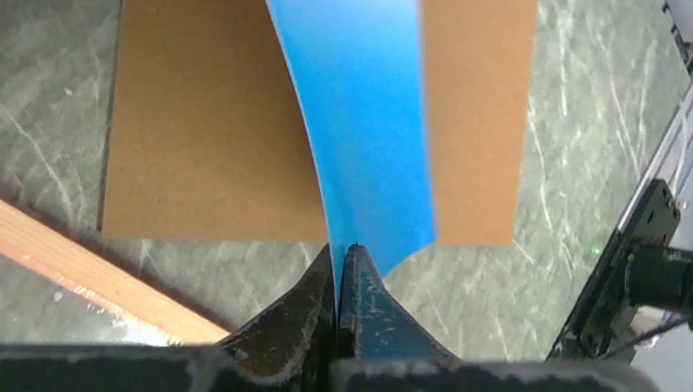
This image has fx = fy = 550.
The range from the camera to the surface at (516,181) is 437 millimetres.
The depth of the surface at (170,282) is 296 millimetres.
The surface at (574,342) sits 500 millimetres from the camera.
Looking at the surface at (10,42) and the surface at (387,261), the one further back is the surface at (387,261).
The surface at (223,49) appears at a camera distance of 296 millimetres.
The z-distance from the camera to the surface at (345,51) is 312 millimetres.
